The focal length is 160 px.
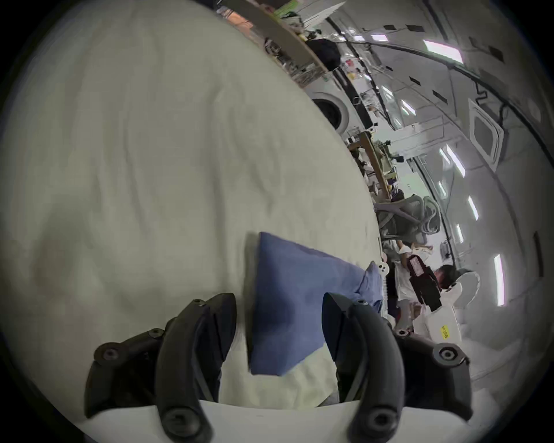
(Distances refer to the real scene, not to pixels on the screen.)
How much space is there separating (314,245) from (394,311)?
1498 millimetres

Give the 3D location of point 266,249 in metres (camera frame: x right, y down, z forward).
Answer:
(-0.010, 0.024, 0.141)

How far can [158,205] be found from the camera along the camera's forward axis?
89 mm

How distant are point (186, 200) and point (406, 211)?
1.504 meters

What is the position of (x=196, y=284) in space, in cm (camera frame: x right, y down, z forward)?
(-5.3, 4.1, 9.5)

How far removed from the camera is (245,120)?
188mm

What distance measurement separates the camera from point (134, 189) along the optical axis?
7.7cm

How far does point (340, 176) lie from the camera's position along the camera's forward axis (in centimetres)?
48.3

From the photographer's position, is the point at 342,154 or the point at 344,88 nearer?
the point at 342,154

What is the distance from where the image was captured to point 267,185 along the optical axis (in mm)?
185

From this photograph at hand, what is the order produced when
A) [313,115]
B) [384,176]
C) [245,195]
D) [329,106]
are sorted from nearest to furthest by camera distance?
[245,195]
[313,115]
[329,106]
[384,176]

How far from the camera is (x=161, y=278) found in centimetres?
7.8

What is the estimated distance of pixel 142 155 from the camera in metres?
0.084

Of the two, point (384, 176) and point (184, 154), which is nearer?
point (184, 154)

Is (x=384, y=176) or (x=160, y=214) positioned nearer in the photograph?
(x=160, y=214)

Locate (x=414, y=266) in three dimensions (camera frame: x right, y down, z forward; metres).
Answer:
(1.160, 0.371, 1.038)

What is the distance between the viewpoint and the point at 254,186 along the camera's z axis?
0.168 metres

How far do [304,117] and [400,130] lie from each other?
279.31 inches

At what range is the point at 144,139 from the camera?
0.285 ft

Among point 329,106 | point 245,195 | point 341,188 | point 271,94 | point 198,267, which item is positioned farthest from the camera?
point 329,106

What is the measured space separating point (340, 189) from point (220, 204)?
1.260ft

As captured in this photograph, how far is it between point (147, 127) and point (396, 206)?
1.524 meters

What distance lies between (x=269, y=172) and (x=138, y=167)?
0.470 ft
